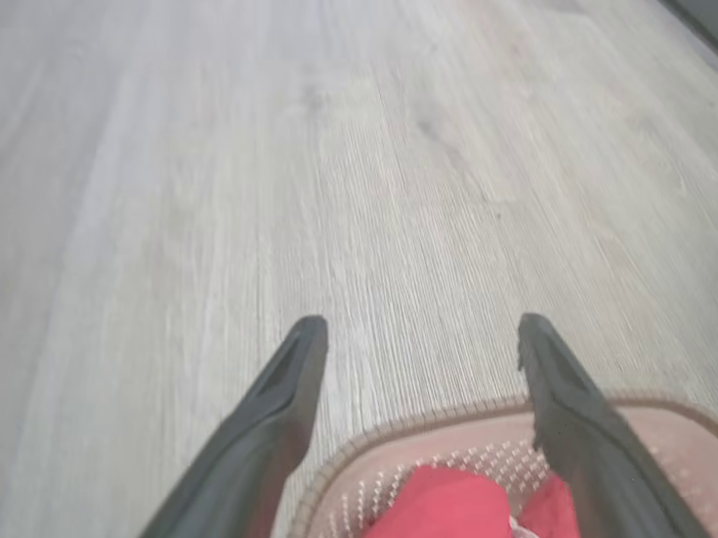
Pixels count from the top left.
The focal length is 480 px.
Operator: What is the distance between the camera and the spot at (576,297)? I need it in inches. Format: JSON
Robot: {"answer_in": 21.3}
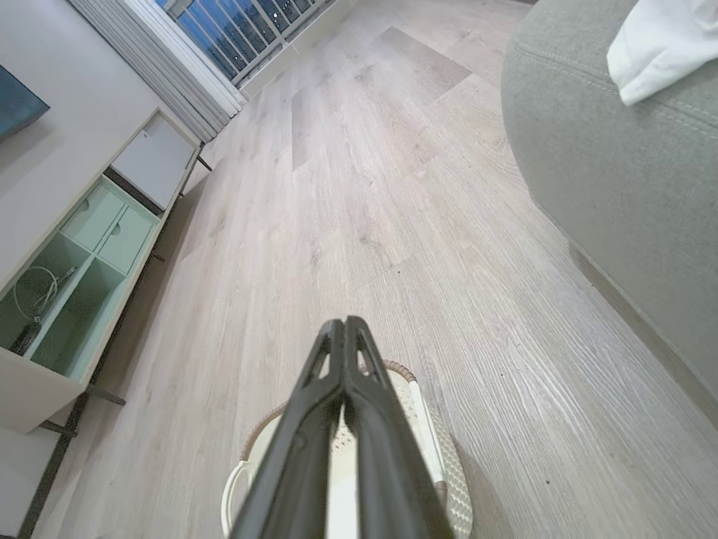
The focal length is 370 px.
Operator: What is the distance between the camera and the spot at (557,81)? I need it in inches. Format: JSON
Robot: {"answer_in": 13.1}
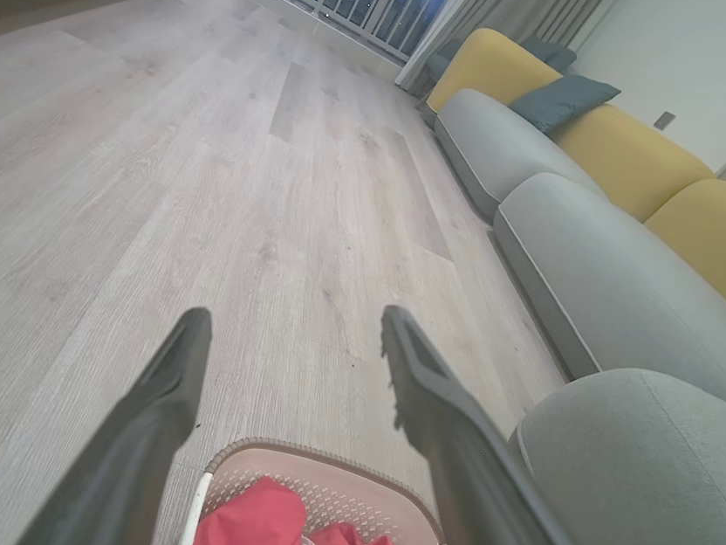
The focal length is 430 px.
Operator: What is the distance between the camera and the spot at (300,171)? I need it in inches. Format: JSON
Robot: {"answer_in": 56.6}
